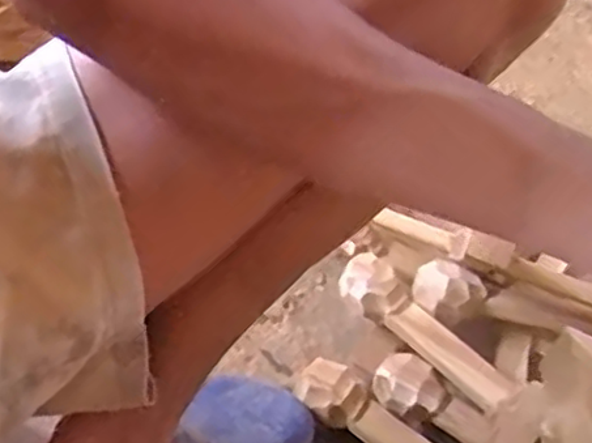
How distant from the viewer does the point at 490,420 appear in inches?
25.51

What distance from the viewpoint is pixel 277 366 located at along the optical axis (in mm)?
757

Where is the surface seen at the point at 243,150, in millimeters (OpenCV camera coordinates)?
(-23, -31, 341)

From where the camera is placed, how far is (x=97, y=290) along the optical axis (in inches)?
15.62

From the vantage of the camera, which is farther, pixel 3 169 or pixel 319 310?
pixel 319 310

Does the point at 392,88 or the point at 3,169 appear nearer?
the point at 392,88

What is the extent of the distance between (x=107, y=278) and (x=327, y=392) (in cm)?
33.7

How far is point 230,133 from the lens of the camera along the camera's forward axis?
1.085 feet

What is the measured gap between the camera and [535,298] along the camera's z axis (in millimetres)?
707

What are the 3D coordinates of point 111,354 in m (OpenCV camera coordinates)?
(-0.107, 0.077, 0.447)

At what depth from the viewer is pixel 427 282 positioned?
2.302 ft

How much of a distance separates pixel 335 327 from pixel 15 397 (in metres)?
0.408

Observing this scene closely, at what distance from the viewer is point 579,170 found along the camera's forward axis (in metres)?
0.280

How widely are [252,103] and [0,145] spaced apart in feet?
0.486

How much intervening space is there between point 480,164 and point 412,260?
0.476 metres

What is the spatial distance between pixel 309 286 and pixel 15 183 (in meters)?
0.476

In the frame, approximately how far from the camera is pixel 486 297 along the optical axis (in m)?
0.696

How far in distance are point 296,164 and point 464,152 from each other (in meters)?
0.076

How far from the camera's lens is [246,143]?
33.4 centimetres

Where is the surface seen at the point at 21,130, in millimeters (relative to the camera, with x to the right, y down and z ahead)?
(-138, -46, 386)

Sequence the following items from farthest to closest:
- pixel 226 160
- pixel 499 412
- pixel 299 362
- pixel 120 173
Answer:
pixel 299 362 → pixel 499 412 → pixel 120 173 → pixel 226 160

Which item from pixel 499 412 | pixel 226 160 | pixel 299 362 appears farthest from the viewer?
pixel 299 362

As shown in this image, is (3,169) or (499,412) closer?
(3,169)
